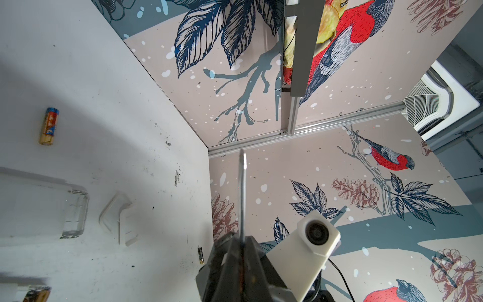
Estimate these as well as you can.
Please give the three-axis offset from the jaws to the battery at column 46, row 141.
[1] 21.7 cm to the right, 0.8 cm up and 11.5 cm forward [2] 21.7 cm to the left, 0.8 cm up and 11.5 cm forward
2
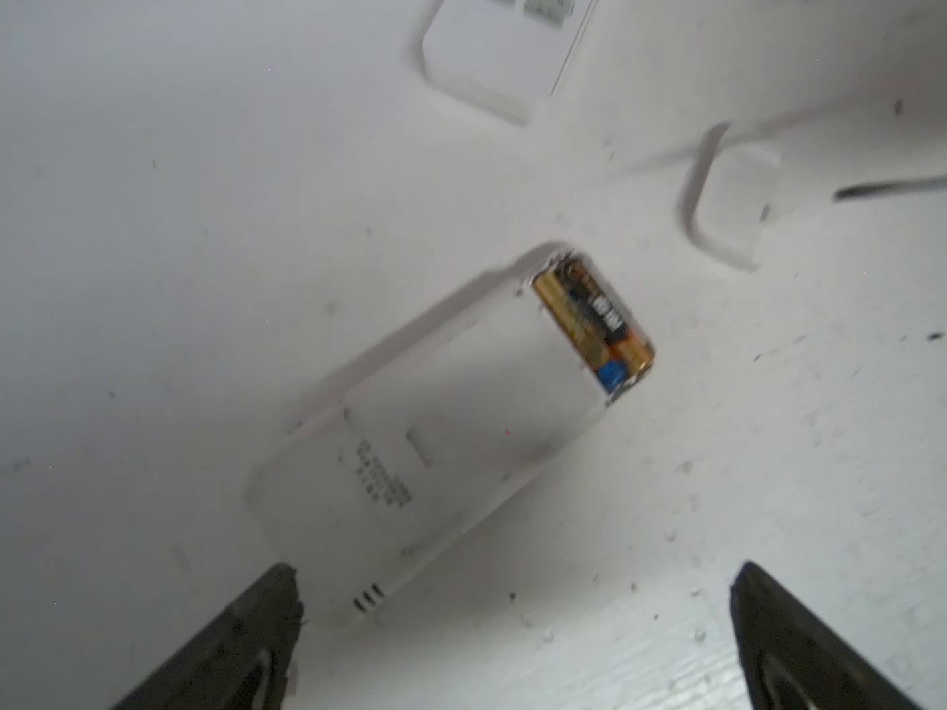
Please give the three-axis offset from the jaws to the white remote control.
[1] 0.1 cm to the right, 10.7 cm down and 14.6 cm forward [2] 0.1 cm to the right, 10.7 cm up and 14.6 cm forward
2
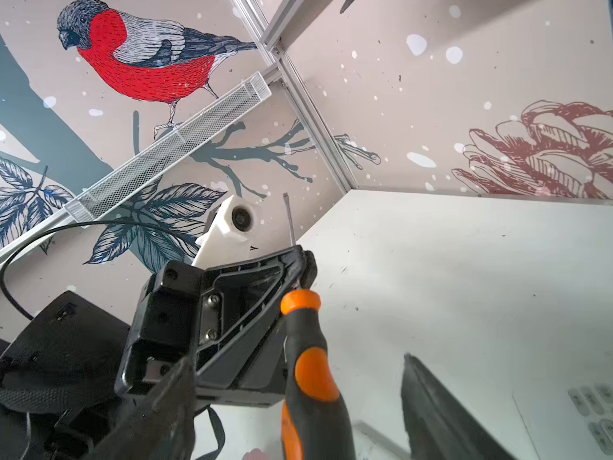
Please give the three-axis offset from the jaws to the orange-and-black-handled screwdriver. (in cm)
0.6 cm to the right, 0.9 cm down and 0.9 cm back
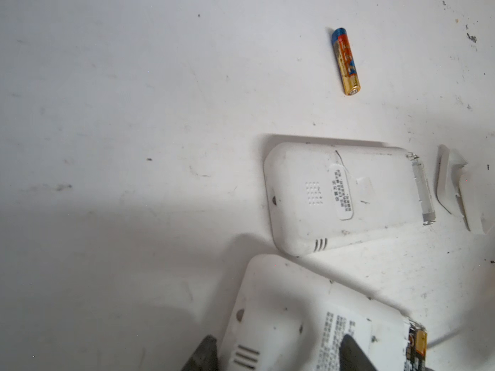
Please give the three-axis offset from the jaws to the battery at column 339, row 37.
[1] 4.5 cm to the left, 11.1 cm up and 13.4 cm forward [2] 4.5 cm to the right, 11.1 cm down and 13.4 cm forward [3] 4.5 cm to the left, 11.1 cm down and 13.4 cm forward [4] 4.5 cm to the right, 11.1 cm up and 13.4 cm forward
4
